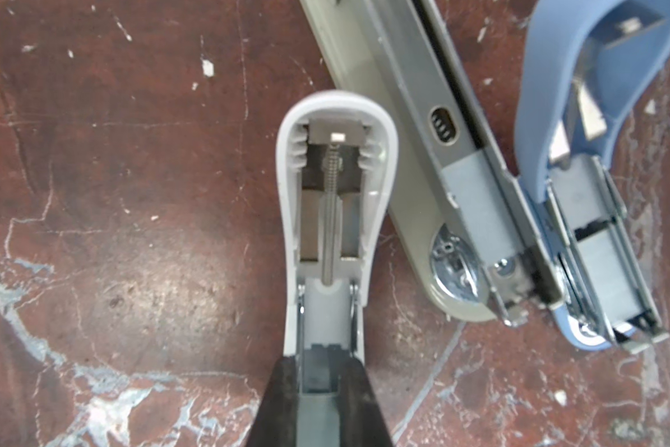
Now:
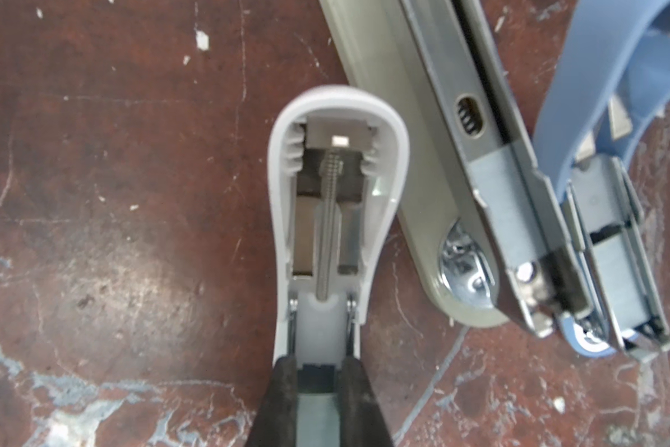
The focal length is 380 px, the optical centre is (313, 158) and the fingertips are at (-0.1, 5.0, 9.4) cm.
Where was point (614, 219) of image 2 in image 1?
[600, 215]
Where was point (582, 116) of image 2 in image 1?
[545, 121]
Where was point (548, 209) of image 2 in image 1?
[519, 208]
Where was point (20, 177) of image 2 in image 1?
[59, 195]
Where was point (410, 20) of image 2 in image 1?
[382, 42]
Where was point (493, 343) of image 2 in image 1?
[490, 337]
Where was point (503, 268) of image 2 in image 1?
[480, 264]
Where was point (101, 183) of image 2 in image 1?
[126, 197]
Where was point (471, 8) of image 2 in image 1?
[437, 27]
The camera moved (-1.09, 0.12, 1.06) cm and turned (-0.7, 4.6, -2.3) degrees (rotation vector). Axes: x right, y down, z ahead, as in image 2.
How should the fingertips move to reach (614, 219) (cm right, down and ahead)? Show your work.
Match in image 1: (600, 215)
Lens distortion: small
Corrected for the turn = (600, 215) rotated by (0.7, -4.6, 2.3) degrees = (552, 218)
Parallax in x = 552 − 614 = -62 px
Pixels from centre = 552 − 313 = 239 px
Depth = (focal length × move right − pixels from centre × move ahead) ÷ parallax = (380 × (-1.09) − 239 × 1.06) ÷ (-62) = (-414.2 − 253.34) ÷ (-62) = -667.54 ÷ (-62) = 10.8 cm
Right of the camera = (x − centre x) × depth ÷ focal length = (614 − 313) × 10.8 ÷ 380 = 8.6 cm
Down from the camera = (y − centre y) × depth ÷ focal length = (219 − 158) × 10.8 ÷ 380 = 1.7 cm
From the fingertips = (right, down, depth) − fingertips = (8.6, 1.7, 10.8) − (-0.1, 5.0, 9.4) = (8.7, -3.3, 1.4) cm
Between the fingers? no
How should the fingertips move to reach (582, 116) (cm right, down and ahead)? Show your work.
Match in image 1: (545, 121)
Lens distortion: small
Corrected for the turn = (545, 121) rotated by (0.7, -4.6, 2.3) degrees = (507, 126)
Parallax in x = 507 − 582 = -75 px
Pixels from centre = 507 − 313 = 194 px
Depth = (focal length × move right − pixels from centre × move ahead) ÷ parallax = (380 × (-1.09) − 194 × 1.06) ÷ (-75) = (-414.2 − 205.64) ÷ (-75) = -619.84 ÷ (-75) = 8.3 cm
Right of the camera = (x − centre x) × depth ÷ focal length = (582 − 313) × 8.3 ÷ 380 = 5.9 cm
Down from the camera = (y − centre y) × depth ÷ focal length = (116 − 158) × 8.3 ÷ 380 = -0.9 cm
From the fingertips = (right, down, depth) − fingertips = (5.9, -0.9, 8.3) − (-0.1, 5.0, 9.4) = (6.0, -5.9, -1.1) cm
Between the fingers? no
